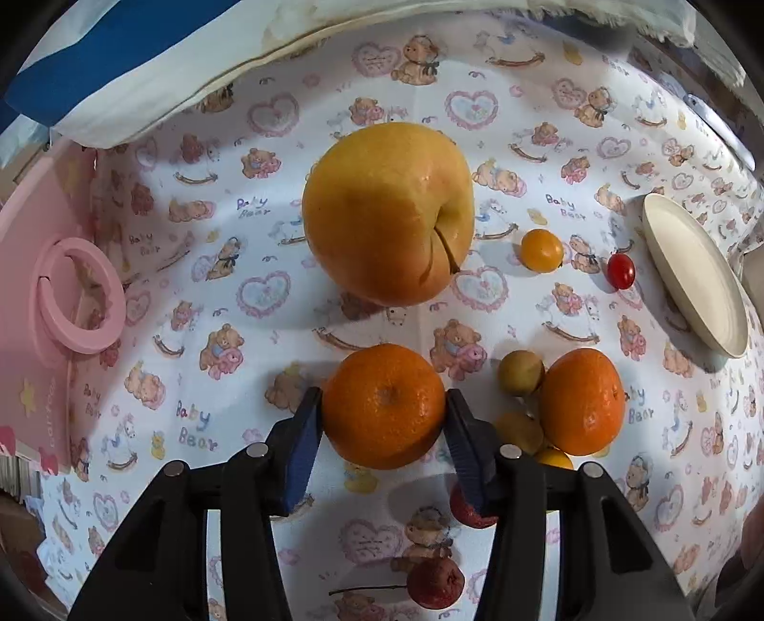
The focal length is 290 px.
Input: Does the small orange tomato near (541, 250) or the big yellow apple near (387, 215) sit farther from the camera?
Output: small orange tomato
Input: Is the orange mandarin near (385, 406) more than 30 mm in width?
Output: Yes.
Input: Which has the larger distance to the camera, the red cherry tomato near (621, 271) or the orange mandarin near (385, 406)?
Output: red cherry tomato
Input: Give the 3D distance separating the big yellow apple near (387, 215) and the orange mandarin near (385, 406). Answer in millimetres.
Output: 66
